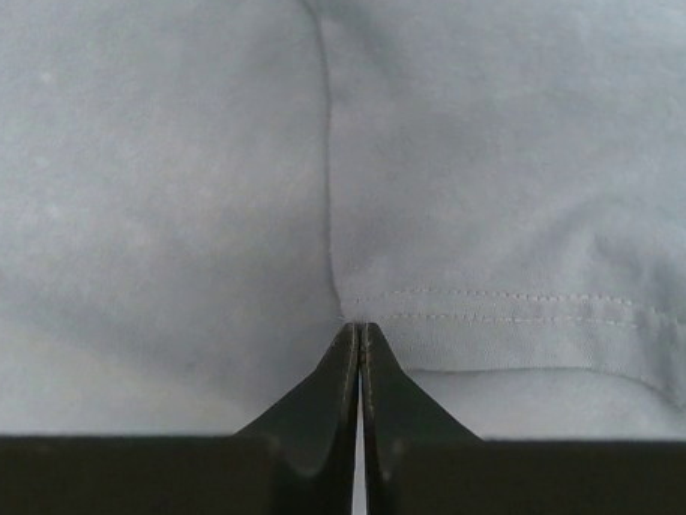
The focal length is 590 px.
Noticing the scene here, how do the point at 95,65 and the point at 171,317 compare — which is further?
the point at 171,317

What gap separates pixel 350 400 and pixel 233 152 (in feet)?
0.231

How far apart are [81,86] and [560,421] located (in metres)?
0.152

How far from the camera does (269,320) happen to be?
15.9 cm

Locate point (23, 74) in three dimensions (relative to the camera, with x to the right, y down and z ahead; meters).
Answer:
(-0.073, -0.042, 0.136)

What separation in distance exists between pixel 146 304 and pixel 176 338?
1.2cm

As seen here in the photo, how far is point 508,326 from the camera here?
0.498ft

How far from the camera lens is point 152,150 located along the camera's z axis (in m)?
0.142

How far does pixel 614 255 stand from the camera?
14.6 cm

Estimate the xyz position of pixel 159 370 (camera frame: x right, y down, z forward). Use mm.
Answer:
(-51, 31, 165)

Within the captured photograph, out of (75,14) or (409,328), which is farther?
(409,328)

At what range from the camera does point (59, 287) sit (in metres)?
0.156

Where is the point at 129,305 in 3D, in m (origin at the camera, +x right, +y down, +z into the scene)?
(-0.056, 0.013, 0.158)

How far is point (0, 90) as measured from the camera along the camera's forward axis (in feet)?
0.452

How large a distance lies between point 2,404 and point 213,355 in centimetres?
6.4

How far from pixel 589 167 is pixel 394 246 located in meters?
0.051

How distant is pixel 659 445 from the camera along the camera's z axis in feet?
0.109

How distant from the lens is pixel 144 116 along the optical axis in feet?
0.458

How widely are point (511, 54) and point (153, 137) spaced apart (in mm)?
85

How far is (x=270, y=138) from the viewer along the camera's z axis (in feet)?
0.463
